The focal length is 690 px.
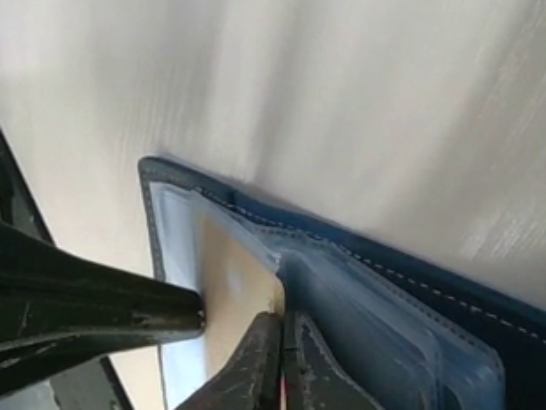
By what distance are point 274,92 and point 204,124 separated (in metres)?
0.04

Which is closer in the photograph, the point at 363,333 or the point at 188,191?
the point at 363,333

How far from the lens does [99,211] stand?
0.928 ft

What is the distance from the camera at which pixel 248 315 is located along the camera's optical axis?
0.17 m

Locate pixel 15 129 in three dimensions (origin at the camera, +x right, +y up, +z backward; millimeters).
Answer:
(-141, 41, -387)

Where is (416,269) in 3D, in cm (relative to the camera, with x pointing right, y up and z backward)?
(2.5, -1.1, -12.0)

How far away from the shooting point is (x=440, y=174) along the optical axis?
112 millimetres

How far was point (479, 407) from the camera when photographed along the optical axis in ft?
0.34

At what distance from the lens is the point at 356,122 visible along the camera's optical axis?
128 millimetres

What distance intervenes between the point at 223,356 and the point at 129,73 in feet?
0.31

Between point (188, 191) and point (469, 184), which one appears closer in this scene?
point (469, 184)

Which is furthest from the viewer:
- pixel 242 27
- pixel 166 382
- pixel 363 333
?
pixel 166 382

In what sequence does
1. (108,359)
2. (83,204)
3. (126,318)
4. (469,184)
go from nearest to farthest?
(469,184) → (126,318) → (83,204) → (108,359)

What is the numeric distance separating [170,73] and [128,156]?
0.05 m

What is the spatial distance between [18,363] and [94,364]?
0.17 metres

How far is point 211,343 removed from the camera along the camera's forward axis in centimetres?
19.6

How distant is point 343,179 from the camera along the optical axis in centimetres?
13.5

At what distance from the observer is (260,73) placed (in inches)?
6.02

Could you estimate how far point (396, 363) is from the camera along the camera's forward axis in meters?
0.12

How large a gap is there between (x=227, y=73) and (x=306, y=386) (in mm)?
89

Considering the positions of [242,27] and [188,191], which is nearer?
[242,27]

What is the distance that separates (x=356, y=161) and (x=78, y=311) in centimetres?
8.2

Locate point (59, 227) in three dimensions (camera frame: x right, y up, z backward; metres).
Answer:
(-0.107, -0.011, -0.351)
